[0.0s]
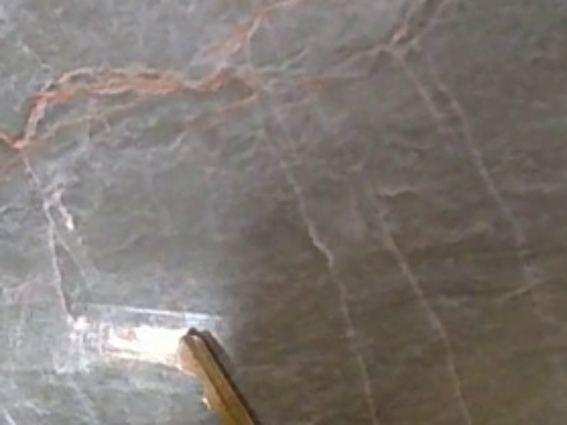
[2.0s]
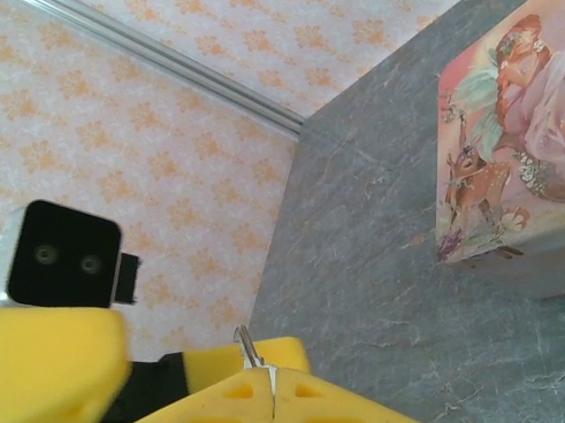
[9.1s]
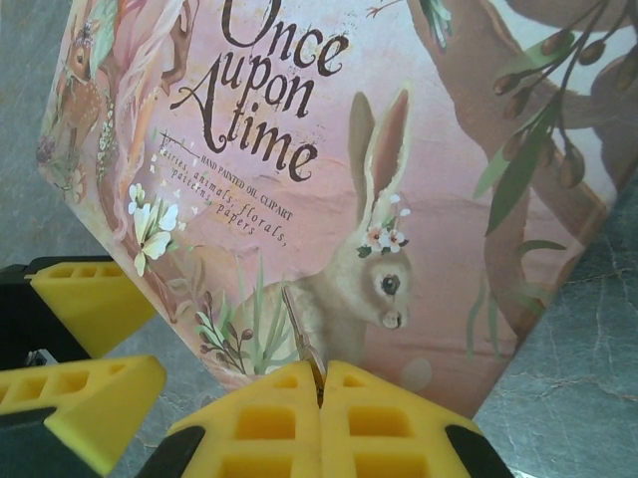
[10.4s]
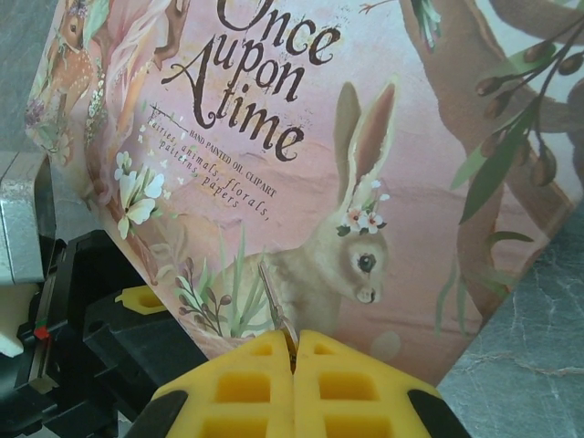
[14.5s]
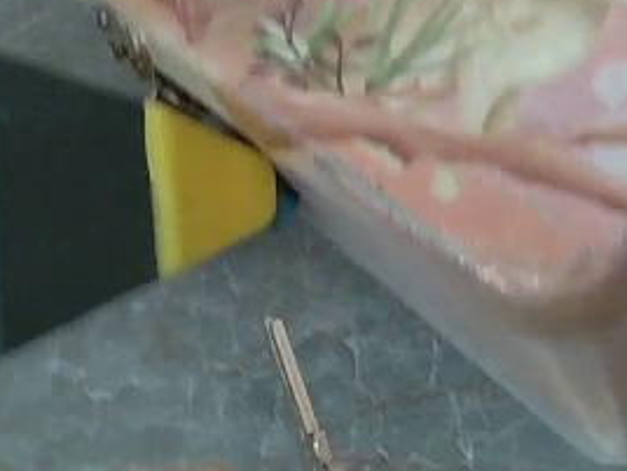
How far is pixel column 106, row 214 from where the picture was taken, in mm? Depth: 181 millimeters.
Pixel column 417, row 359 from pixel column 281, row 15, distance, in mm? Approximately 109 millimeters.
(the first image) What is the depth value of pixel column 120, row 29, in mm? Estimated at 85 millimeters.
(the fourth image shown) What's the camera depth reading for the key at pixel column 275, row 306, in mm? Depth: 102 millimeters.
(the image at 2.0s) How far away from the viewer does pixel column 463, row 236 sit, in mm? Approximately 280 millimeters.
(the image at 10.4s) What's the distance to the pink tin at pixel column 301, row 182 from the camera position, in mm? Maybe 99 millimeters.
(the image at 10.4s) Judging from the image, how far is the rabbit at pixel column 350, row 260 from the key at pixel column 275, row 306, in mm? Best guess: 27 millimeters.
